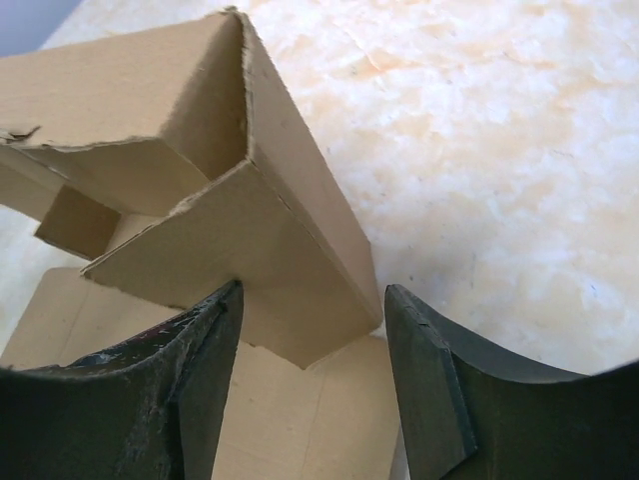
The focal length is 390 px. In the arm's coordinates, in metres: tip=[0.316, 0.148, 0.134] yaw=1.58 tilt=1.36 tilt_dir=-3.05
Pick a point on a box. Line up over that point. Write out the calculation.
Box: at (214, 139)
Spot straight below the gripper: (375, 356)
Offset right in the picture ≈ -0.016 m
Offset up in the picture ≈ 0.038 m
Picture right, in the arm's axes = (cos(yaw), sin(yaw)) = (cos(1.58), sin(1.58)) = (-0.009, 1.000)
Picture up, in the arm's axes = (-sin(yaw), cos(yaw)) = (-1.000, -0.009)
Move = offset right × picture right + offset up × picture up = -0.016 × (-0.009, 1.000) + 0.038 × (-1.000, -0.009) = (-0.038, -0.016) m
Target = tip + move = (0.316, 0.148) + (-0.038, -0.016) = (0.278, 0.132) m
Length of the move = √((-0.038)² + (-0.016)²) = 0.041 m
Lined up before moving (within 0.02 m)? 0.041 ≥ 0.02, so no
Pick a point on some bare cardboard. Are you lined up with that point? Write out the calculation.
Bare cardboard: at (322, 422)
Spot straight below the gripper: (375, 356)
Offset right in the picture ≈ -0.037 m
Offset up in the picture ≈ -0.039 m
Picture right, in the arm's axes = (cos(yaw), sin(yaw)) = (cos(1.58), sin(1.58)) = (-0.009, 1.000)
Picture up, in the arm's axes = (-sin(yaw), cos(yaw)) = (-1.000, -0.009)
Move = offset right × picture right + offset up × picture up = -0.037 × (-0.009, 1.000) + (-0.039) × (-1.000, -0.009) = (0.039, -0.037) m
Target = tip + move = (0.316, 0.148) + (0.039, -0.037) = (0.355, 0.111) m
Length of the move = √(0.039² + (-0.037)²) = 0.054 m
Lined up (within 0.02 m)? 0.054 ≥ 0.02, so no
